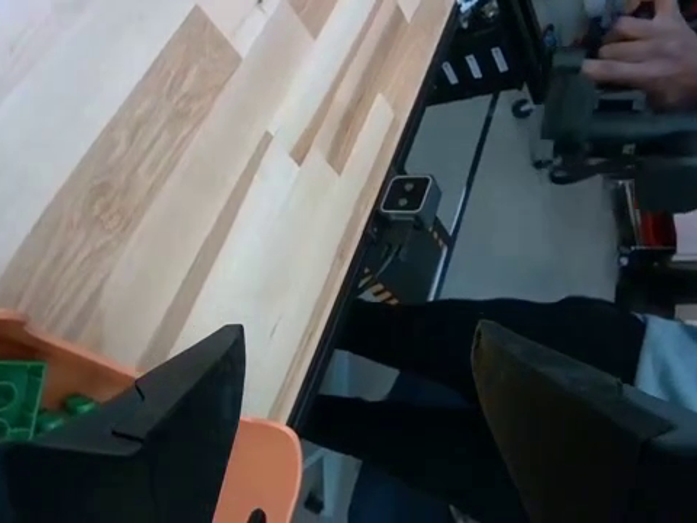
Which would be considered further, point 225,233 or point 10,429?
point 225,233

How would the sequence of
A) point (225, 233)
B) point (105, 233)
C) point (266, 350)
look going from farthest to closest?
point (266, 350)
point (225, 233)
point (105, 233)

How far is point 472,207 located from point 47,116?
97.41 inches

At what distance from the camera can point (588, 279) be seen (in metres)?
4.380

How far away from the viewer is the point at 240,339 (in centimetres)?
10.0

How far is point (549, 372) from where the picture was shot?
0.264 ft

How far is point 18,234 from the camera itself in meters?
0.220

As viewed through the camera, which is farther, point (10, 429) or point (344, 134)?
point (344, 134)

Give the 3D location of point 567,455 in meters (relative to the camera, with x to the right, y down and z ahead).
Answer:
(0.034, 0.030, 0.075)

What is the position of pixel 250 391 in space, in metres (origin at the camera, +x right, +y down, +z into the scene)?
(-0.073, 0.096, 0.341)

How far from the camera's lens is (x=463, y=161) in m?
2.461

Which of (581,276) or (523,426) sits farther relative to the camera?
(581,276)

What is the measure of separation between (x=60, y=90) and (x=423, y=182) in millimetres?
301

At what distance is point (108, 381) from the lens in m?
0.246

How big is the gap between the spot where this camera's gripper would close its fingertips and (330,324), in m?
0.303

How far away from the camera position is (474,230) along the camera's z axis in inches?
100.86

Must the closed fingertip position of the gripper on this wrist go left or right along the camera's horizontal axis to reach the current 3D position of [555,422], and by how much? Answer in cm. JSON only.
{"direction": "right", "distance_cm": 3.1}

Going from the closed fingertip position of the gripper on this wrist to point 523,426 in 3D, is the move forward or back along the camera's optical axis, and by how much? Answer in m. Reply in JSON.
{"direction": "back", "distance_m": 0.023}

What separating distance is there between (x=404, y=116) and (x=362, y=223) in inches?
5.36

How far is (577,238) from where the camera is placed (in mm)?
4070

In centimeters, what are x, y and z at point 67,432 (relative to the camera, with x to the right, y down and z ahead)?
(-3.6, 2.2, 5.8)

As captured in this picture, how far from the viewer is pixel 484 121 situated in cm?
266.2

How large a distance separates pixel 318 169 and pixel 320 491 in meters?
1.392

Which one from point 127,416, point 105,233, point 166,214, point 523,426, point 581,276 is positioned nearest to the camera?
point 127,416

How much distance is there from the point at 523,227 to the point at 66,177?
318.0 centimetres

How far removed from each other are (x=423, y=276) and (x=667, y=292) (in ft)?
10.059

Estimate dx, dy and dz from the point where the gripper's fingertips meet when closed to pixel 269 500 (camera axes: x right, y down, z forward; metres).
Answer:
(-0.048, 0.119, 0.159)
